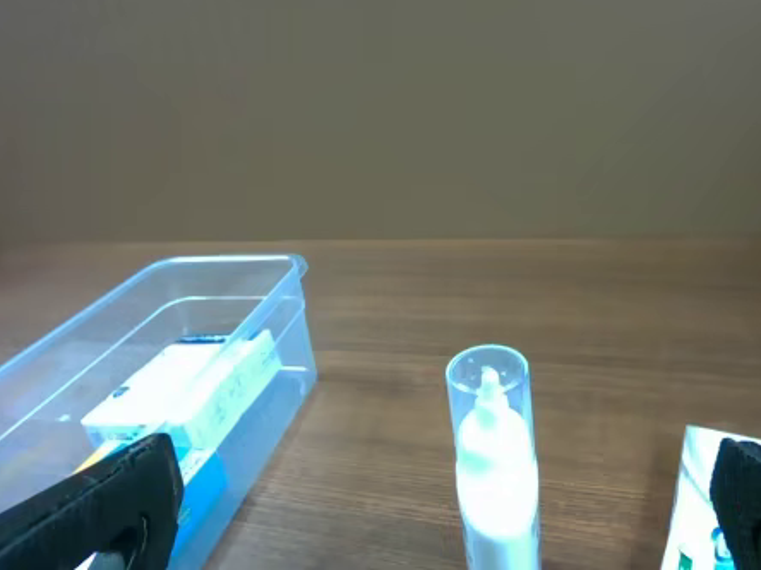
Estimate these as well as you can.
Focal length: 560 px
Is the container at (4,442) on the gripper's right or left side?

To reach the container at (4,442), the hand has to go left.

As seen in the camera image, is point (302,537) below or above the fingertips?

In the camera image, point (302,537) is below the fingertips.

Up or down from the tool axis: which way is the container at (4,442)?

In the gripper frame, pointing straight at the container at (4,442) requires the gripper to move down.

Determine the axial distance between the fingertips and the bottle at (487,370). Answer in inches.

Along the tool axis, the bottle at (487,370) sits beyond the tool tip by 3.5 in.

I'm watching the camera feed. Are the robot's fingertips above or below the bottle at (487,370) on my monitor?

In the shot, the robot's fingertips are below the bottle at (487,370).

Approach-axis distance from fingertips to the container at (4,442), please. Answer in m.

In the pointing direction, the distance still to close between the jaws and the container at (4,442) is 0.161 m.

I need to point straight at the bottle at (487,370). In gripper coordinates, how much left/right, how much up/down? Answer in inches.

To line the gripper up with the bottle at (487,370) in its own frame, it should move 0.3 in to the right and 1.8 in down.

